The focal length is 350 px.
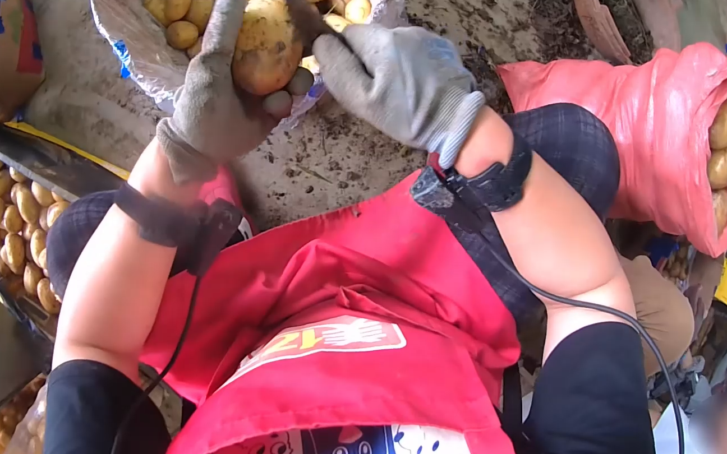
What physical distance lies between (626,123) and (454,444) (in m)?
0.53

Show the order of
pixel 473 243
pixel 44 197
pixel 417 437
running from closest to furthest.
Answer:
1. pixel 417 437
2. pixel 473 243
3. pixel 44 197

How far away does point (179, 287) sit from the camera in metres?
0.33

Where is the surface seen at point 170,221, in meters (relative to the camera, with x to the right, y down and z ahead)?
(-0.149, -0.004, 0.238)

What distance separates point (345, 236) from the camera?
0.50 meters

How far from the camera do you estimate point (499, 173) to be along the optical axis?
0.23m

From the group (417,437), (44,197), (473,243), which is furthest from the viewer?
(44,197)

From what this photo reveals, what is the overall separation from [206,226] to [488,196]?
226 mm

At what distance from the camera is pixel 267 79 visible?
221mm

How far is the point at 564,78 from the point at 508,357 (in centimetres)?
53.7

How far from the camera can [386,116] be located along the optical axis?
22.9cm

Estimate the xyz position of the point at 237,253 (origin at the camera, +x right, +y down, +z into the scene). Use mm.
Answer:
(-155, 33, 406)

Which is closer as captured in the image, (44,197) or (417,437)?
(417,437)

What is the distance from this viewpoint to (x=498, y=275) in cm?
35.7

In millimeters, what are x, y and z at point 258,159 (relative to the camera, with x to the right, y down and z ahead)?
(-212, -137, 670)

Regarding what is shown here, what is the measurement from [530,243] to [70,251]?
41.6 cm

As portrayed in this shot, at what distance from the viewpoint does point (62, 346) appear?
0.20 metres

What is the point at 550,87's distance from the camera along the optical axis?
1.887 feet

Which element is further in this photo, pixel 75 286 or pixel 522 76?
pixel 522 76

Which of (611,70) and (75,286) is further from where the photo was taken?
(611,70)

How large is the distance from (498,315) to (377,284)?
15.7 cm

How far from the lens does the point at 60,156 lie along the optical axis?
0.52 metres

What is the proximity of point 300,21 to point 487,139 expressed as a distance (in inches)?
6.18
